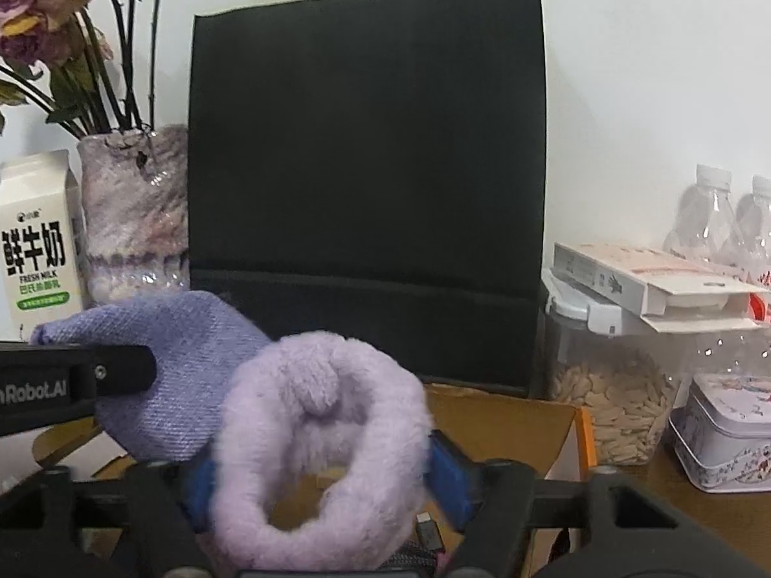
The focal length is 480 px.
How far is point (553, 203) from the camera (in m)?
0.36
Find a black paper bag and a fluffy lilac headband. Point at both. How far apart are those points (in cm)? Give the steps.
Black paper bag: at (367, 140), depth ≈ 28.6 cm
Fluffy lilac headband: at (316, 400), depth ≈ 13.5 cm
Offset across the image ≈ 14.0 cm
Depth offset = 28.6 − 13.5 = 15.1 cm
Straight-line distance = √(offset across the image² + depth offset²) = √(14.0² + 15.1²) = 20.6 cm
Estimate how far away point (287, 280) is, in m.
0.33
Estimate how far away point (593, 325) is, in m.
0.26
